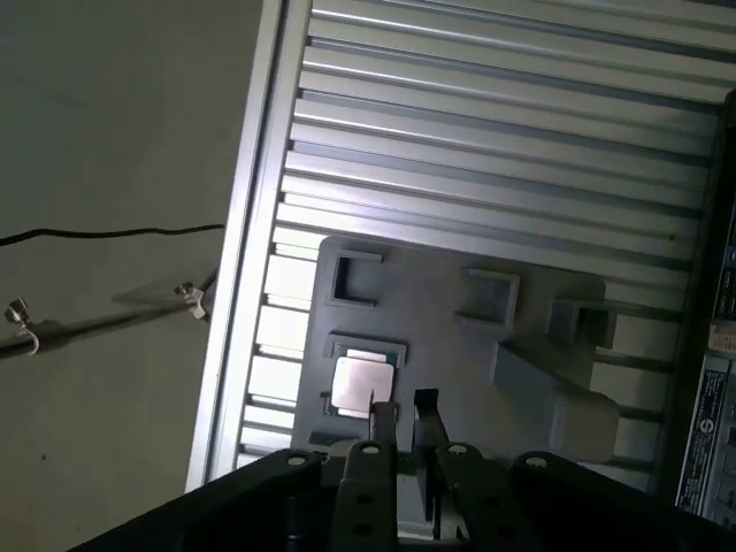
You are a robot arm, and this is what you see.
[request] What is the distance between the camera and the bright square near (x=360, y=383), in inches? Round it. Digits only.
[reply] 13
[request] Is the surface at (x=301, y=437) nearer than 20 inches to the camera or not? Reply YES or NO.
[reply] YES
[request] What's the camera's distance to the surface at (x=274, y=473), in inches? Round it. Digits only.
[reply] 4
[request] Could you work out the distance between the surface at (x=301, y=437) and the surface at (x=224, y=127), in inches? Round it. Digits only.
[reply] 39
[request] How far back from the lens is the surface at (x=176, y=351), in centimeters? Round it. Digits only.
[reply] 117
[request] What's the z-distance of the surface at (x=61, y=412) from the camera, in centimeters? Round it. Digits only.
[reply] 119
